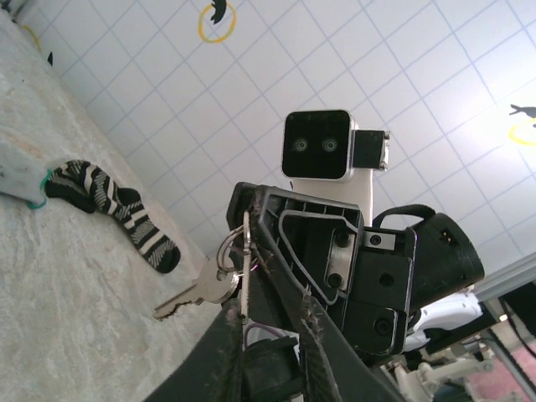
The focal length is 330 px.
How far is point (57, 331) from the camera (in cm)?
34.9
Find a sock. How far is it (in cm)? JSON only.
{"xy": [79, 182], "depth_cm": 48.3}
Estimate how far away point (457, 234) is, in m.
0.22
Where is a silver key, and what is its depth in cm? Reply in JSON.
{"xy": [214, 285], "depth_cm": 11.2}
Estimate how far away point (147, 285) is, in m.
0.50
